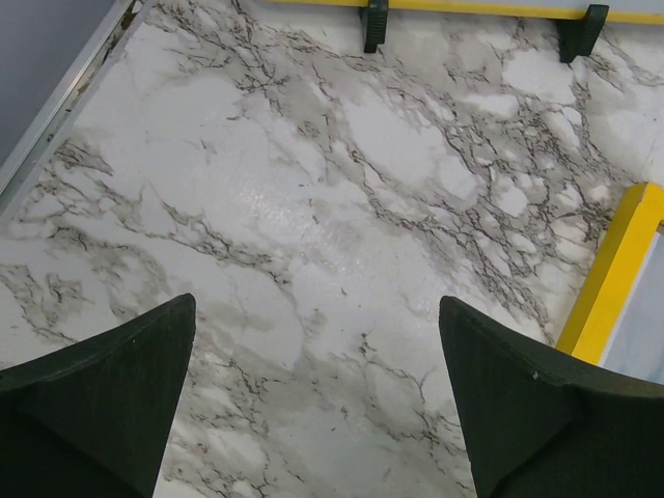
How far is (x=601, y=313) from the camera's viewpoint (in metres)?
0.277

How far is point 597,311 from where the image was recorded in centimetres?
27.7

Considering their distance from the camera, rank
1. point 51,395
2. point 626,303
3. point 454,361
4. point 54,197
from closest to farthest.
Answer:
point 51,395 → point 454,361 → point 54,197 → point 626,303

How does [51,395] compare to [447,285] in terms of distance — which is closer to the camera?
[51,395]

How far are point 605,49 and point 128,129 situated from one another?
35.8 cm

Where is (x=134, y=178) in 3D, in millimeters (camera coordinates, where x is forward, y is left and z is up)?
(278, 138, 52)

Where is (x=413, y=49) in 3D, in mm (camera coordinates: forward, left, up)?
(296, -57, 150)

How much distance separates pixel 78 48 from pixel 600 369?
371 mm

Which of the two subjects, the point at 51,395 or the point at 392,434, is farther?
the point at 392,434

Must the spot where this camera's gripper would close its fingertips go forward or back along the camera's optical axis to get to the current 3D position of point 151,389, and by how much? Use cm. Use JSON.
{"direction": "back", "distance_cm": 3.7}

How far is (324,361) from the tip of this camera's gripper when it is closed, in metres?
0.144

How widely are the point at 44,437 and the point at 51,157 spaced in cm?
26.8

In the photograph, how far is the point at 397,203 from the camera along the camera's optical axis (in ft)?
0.952

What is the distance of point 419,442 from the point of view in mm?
284

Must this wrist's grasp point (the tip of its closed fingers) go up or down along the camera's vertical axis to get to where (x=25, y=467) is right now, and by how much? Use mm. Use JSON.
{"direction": "down", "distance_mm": 17}

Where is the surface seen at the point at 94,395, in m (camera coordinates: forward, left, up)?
(0.086, 0.052, -0.030)

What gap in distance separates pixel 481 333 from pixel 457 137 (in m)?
0.223

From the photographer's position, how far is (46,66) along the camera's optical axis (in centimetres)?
28.6

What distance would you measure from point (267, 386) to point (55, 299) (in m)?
0.154

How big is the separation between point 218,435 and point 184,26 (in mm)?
286

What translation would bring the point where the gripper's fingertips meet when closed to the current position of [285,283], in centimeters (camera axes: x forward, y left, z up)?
(13.3, 2.8, -0.2)

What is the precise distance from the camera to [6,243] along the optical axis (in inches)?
10.65

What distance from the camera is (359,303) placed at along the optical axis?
0.285 meters

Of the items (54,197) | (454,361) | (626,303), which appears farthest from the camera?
(626,303)

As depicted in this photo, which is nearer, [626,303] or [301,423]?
[301,423]

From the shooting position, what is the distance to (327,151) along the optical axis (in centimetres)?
28.8

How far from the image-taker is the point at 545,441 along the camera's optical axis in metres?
0.075
